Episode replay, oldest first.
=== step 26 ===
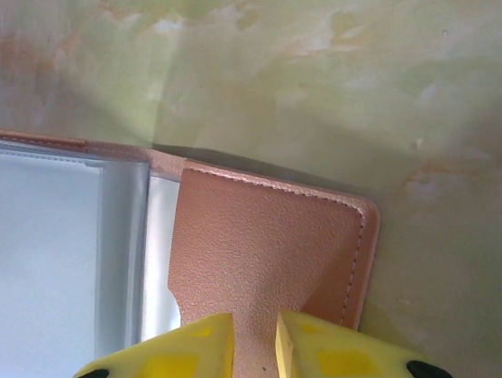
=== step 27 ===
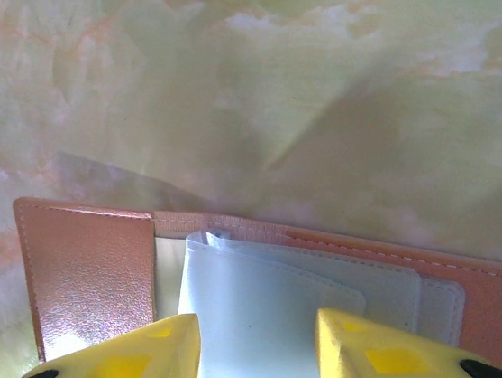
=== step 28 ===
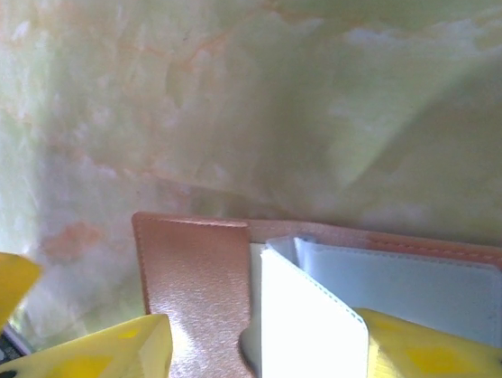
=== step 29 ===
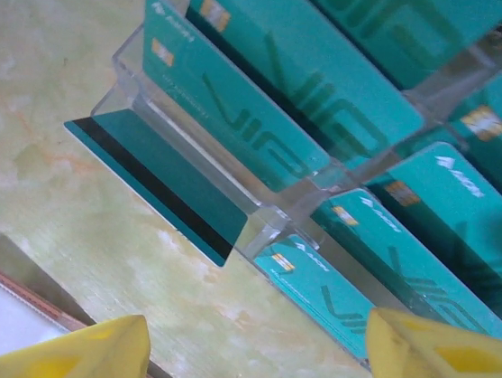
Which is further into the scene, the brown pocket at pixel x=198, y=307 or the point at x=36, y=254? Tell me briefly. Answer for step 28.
Farther: the point at x=36, y=254
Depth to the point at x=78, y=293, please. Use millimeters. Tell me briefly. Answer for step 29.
It's roughly 187 mm from the lens.
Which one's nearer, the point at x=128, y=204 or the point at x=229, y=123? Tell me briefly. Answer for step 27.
The point at x=229, y=123, by the look of it.
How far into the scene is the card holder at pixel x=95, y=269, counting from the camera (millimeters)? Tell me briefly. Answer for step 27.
I'd say 133 mm.
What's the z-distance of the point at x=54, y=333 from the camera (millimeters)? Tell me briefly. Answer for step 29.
Roughly 179 mm from the viewpoint.
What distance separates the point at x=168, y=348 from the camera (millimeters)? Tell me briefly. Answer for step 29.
Roughly 192 mm from the viewpoint.
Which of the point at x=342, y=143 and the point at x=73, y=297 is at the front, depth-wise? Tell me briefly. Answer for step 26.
The point at x=342, y=143 is nearer.
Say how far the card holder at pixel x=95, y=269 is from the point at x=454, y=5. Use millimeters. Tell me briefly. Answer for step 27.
137 mm or so.
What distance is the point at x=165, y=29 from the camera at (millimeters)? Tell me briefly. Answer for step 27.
Roughly 109 mm from the viewpoint.
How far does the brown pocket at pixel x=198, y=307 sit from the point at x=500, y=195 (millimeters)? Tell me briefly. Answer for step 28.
Roughly 117 mm in a straight line.
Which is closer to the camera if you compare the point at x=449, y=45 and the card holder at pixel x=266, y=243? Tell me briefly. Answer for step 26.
Closer: the point at x=449, y=45
